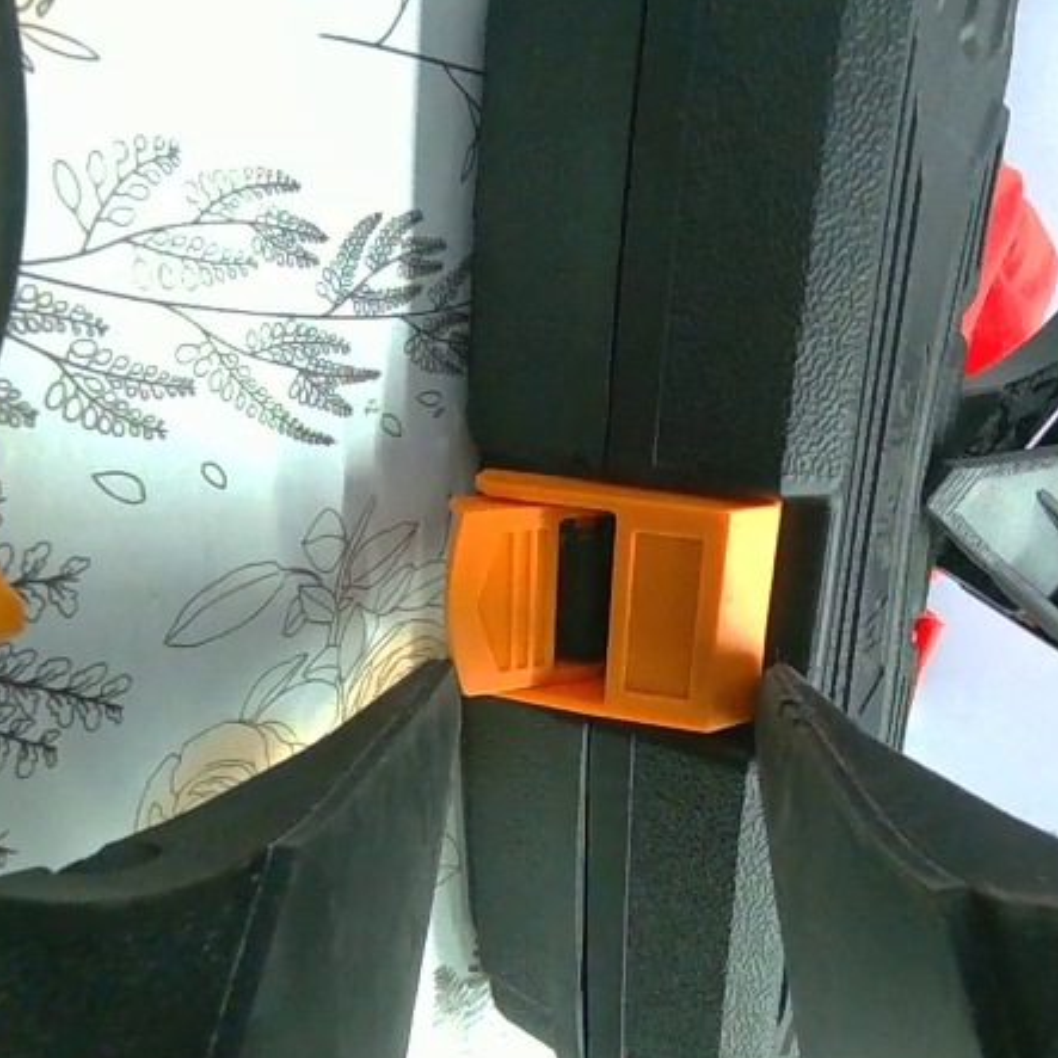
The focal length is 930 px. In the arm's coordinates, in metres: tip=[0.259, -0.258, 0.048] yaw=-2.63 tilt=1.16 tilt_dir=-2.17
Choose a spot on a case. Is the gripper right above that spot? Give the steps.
Case: at (576, 266)
Going straight down, the gripper lands at: (606, 680)
Error right in the image: about 0.015 m (measured in the arm's xy plane; from this camera angle, the point appears left of the landing spot)
Error up in the image: about 0.062 m
Image right, in the arm's axes = (cos(yaw), sin(yaw)) = (cos(-2.63), sin(-2.63)) = (-0.872, -0.490)
Image up, in the arm's axes = (-sin(yaw), cos(yaw)) = (0.490, -0.872)
Move = error right * image right + error up * image up = 0.015 * (-0.872, -0.490) + 0.062 * (0.490, -0.872) = (0.017, -0.061) m
New position = tip + move = (0.259, -0.258) + (0.017, -0.061) = (0.276, -0.319) m
Distance to move = sqrt(0.017^2 + (-0.061)^2) = 0.063 m
Lined up (within 0.02 m)? 0.063 >= 0.02, so no
